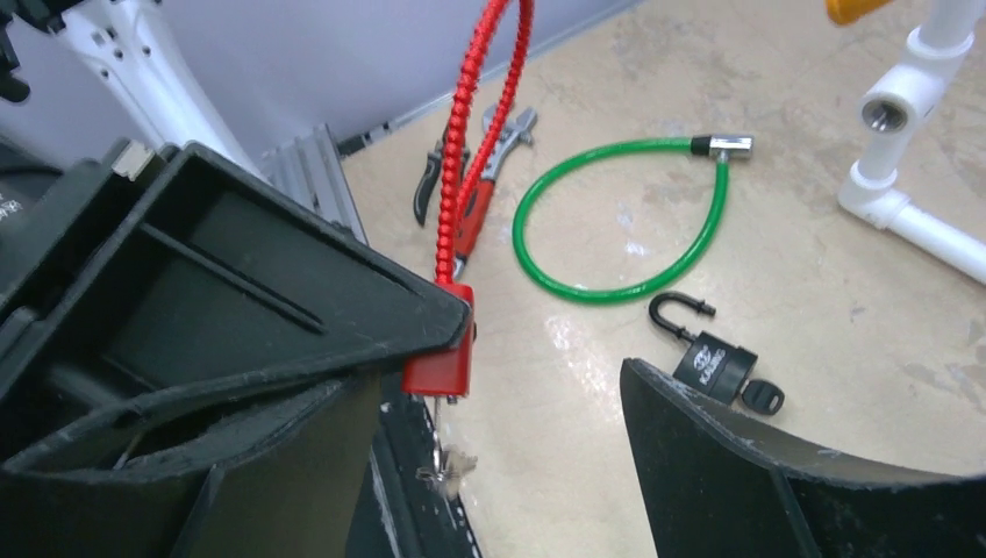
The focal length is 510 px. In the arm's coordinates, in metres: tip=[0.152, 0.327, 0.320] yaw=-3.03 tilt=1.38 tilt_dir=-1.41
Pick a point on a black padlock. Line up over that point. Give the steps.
Black padlock: at (713, 369)
Spot straight below the gripper: (495, 375)
Gap right in the image ≈ 0.102 m
Gap up in the image ≈ 0.099 m
Image right, in the arm's axes = (cos(yaw), sin(yaw)) = (cos(-3.03), sin(-3.03)) = (-0.994, -0.111)
Image up, in the arm's axes = (-sin(yaw), cos(yaw)) = (0.111, -0.994)
Move = gap right × image right + gap up × image up = 0.102 × (-0.994, -0.111) + 0.099 × (0.111, -0.994) = (-0.090, -0.110) m
New position = tip + move = (0.152, 0.327) + (-0.090, -0.110) = (0.062, 0.217) m
Length of the move = √((-0.090)² + (-0.110)²) = 0.142 m
Lined up already (within 0.02 m)? 0.142 ≥ 0.02, so no
